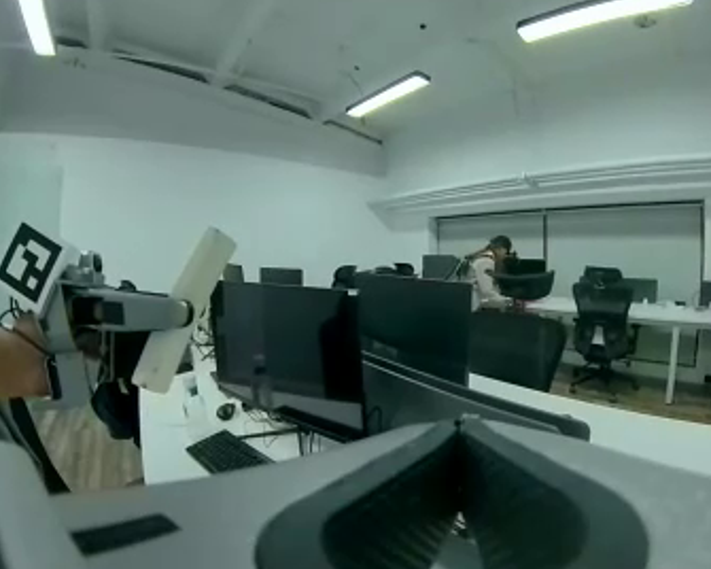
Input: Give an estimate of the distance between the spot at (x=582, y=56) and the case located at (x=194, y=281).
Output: roughly 3.72 m
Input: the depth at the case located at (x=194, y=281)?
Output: roughly 0.32 m
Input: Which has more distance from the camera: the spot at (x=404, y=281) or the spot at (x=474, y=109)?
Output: the spot at (x=474, y=109)
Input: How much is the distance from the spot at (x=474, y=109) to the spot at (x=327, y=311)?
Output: roughly 4.11 m
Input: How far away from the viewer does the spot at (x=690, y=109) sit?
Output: roughly 1.58 m
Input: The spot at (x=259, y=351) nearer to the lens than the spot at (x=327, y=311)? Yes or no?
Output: no
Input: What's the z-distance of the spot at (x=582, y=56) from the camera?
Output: roughly 2.17 m
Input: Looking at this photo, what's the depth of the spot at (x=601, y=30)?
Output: roughly 1.75 m
